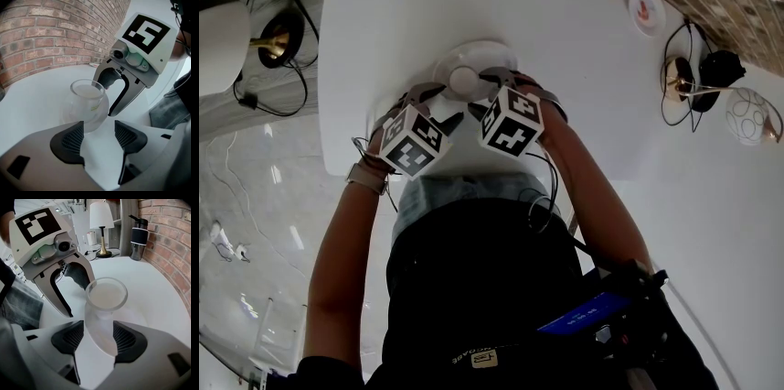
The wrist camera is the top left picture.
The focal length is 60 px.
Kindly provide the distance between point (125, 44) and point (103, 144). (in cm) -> 19.8 centimeters
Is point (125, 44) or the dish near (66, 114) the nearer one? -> point (125, 44)
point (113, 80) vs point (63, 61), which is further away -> point (63, 61)
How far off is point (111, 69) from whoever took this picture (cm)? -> 12.2 centimeters
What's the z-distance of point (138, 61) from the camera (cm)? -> 7.7 centimeters
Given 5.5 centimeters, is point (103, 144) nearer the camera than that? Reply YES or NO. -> NO
